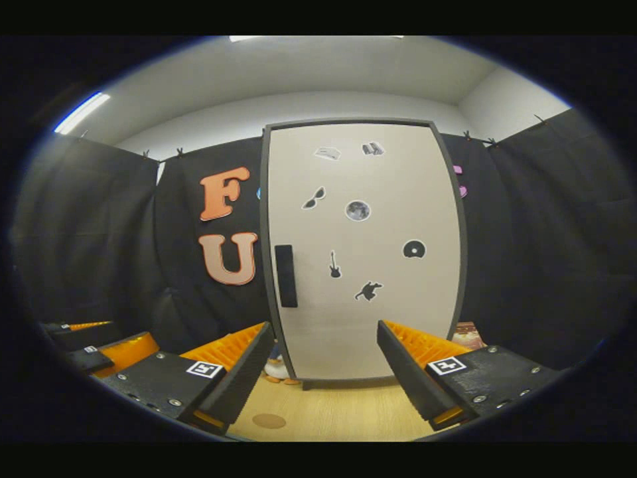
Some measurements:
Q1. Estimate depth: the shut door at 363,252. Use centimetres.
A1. 36.9 centimetres

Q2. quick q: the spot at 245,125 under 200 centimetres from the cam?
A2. Yes

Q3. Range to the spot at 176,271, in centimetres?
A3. 89.6 centimetres

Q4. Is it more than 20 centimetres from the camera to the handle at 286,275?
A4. Yes

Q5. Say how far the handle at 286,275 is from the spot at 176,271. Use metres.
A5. 0.909 metres

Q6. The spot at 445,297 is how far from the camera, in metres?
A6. 0.334 metres

